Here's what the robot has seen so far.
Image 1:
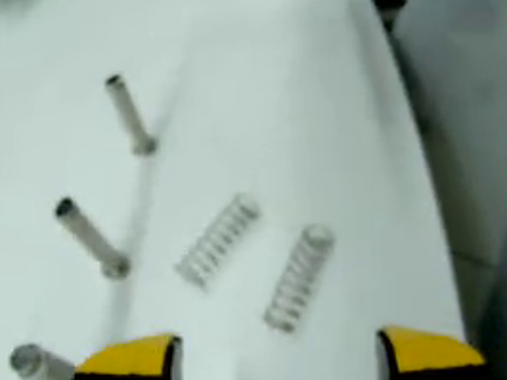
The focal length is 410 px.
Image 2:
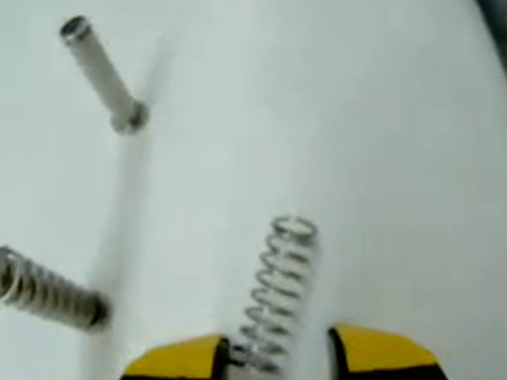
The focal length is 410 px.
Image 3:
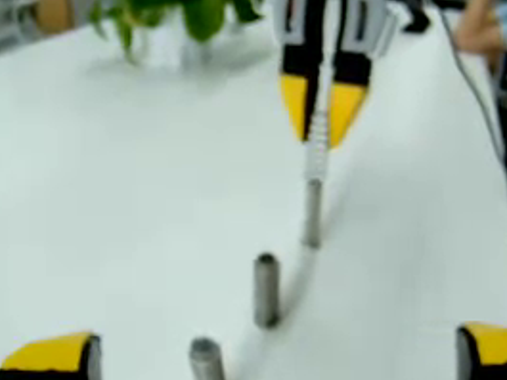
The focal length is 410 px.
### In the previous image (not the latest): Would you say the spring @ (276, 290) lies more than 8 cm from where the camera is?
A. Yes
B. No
A. Yes

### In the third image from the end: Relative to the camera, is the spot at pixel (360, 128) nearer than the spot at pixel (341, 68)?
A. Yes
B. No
A. Yes

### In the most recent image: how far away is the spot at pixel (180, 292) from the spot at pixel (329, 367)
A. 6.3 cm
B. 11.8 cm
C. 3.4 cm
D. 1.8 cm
B. 11.8 cm

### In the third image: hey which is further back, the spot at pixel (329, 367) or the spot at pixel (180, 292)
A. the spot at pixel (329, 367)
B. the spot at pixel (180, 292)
B. the spot at pixel (180, 292)

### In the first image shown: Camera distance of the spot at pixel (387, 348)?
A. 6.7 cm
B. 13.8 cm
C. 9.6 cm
C. 9.6 cm

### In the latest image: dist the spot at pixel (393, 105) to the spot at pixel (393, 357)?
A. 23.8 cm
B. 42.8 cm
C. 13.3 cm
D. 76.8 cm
B. 42.8 cm

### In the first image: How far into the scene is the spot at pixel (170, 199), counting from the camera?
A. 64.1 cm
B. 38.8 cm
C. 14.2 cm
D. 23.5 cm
D. 23.5 cm

